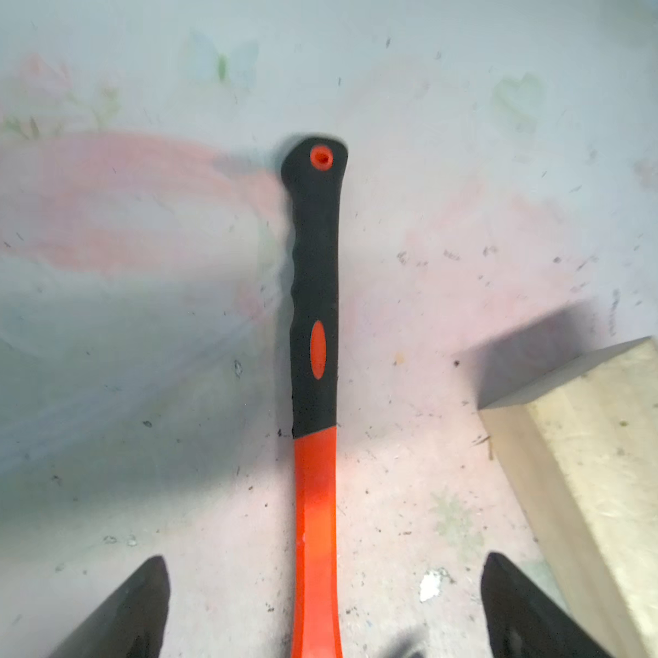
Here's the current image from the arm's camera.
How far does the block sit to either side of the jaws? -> Right: 0.136 m
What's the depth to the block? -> 0.160 m
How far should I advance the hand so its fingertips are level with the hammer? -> 0.082 m
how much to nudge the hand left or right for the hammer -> Left: 0.004 m
